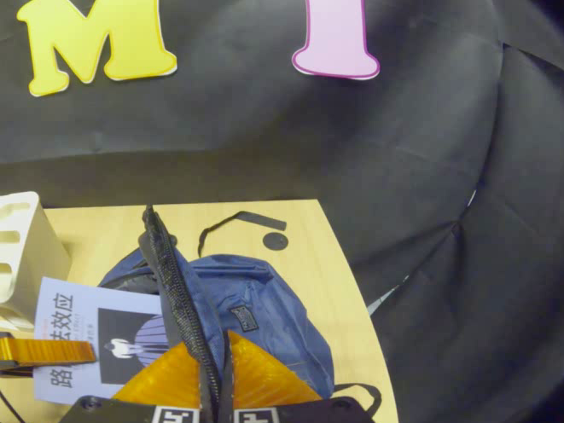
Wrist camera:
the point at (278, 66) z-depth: 0.489 m
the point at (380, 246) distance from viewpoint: 0.824 m
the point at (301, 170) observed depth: 0.673 m
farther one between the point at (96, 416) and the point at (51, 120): the point at (51, 120)
